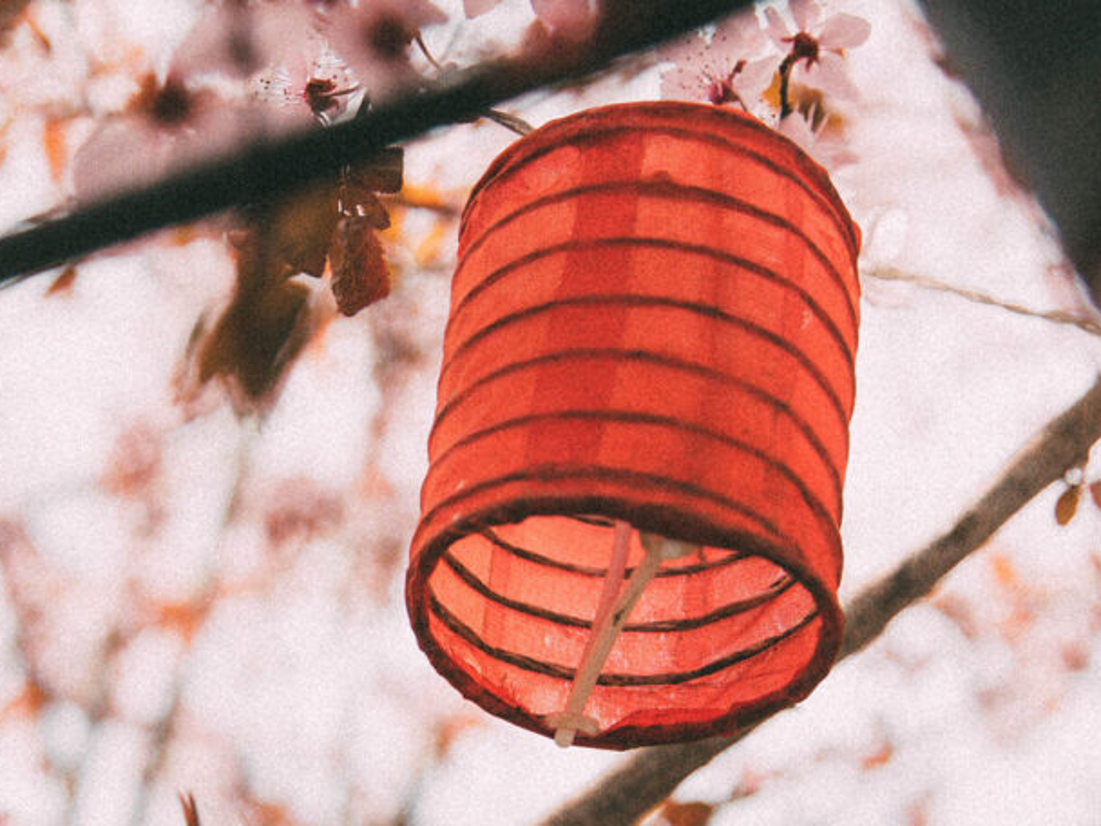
Between the pink blossom seen at (151, 138) and the wooden dowel on lantern, which is nearer the lens? Tell me briefly.
the wooden dowel on lantern
How much distance lies between the wooden dowel on lantern seen at (612, 624) and the pink blossom seen at (151, 138), point to point? Tell me briefly.
Roughly 12.8 centimetres in a straight line.
So how long's the pink blossom seen at (151, 138)? Tell me briefly.
Best guess, 3.2 centimetres.
